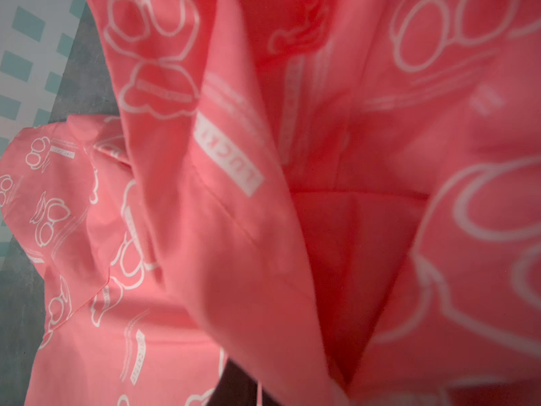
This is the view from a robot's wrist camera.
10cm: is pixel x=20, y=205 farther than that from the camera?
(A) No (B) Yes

(B)

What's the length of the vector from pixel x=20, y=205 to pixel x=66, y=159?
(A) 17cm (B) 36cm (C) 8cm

(C)

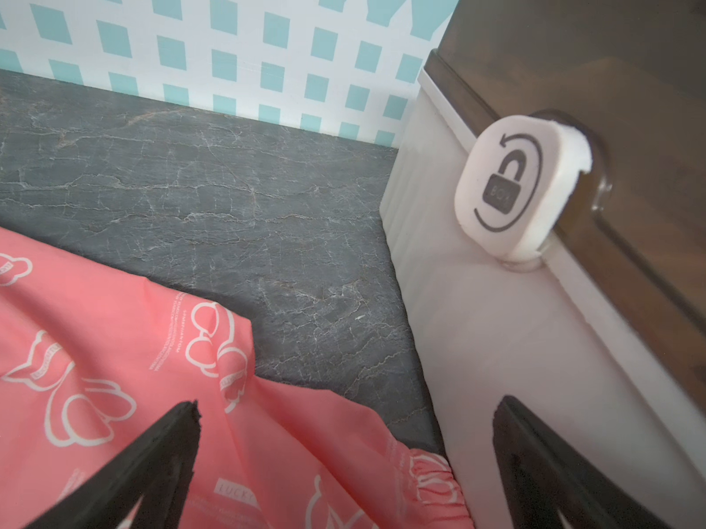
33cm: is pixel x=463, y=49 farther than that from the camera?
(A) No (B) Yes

(A)

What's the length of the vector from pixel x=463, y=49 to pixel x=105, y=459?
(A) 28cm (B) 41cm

(A)

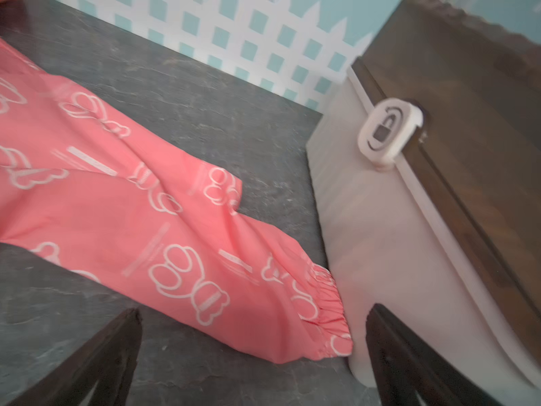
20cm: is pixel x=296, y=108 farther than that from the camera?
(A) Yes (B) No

(A)

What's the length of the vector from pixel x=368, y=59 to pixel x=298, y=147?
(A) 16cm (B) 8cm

(A)

